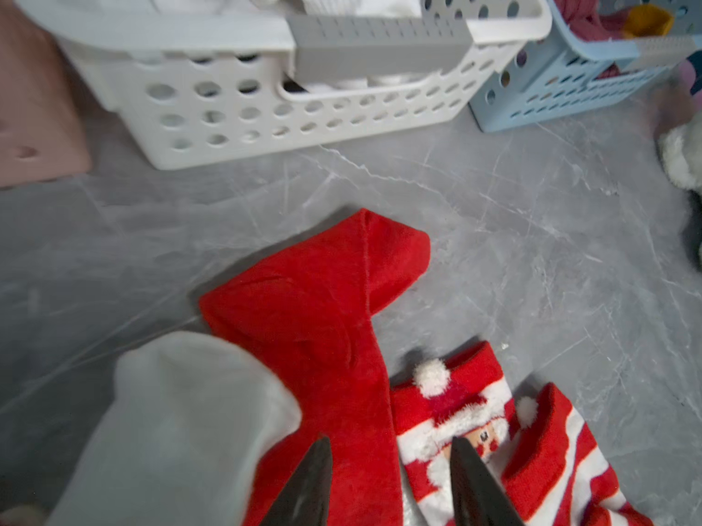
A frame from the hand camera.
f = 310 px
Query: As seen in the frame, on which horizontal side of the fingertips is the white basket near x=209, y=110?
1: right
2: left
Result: 2
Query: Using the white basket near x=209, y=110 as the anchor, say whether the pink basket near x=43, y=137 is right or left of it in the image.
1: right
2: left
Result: 2
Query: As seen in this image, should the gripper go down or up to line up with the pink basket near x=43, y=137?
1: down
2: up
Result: 2
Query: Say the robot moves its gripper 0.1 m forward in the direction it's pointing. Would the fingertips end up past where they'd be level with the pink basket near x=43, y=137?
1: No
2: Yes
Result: 2
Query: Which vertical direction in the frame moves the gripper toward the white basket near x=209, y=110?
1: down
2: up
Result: 2
